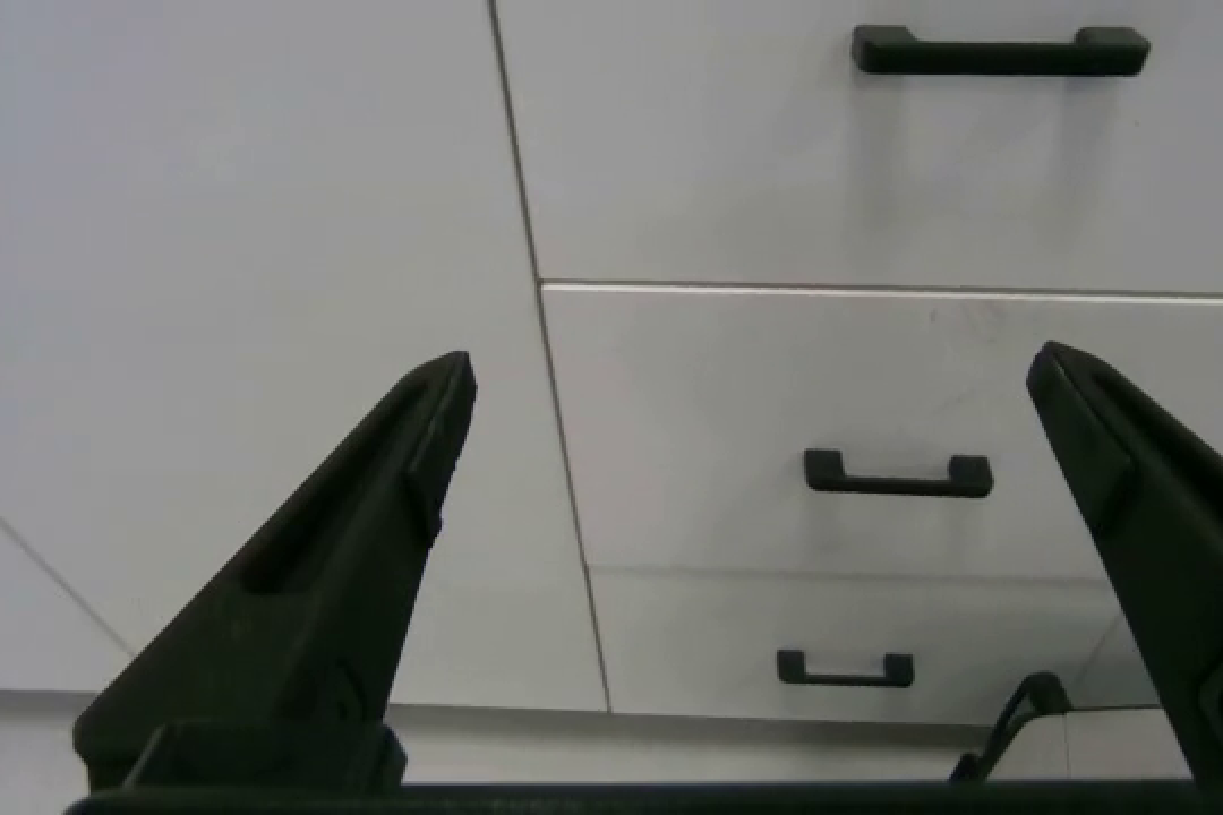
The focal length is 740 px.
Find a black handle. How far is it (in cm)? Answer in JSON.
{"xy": [1106, 53], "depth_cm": 25.2}
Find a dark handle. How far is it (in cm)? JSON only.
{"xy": [793, 675], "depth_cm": 52.2}
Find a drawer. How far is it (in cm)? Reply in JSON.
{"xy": [714, 381], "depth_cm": 36.8}
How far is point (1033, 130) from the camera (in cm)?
28.6
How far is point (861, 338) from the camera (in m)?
0.35
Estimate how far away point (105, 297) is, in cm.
34.6
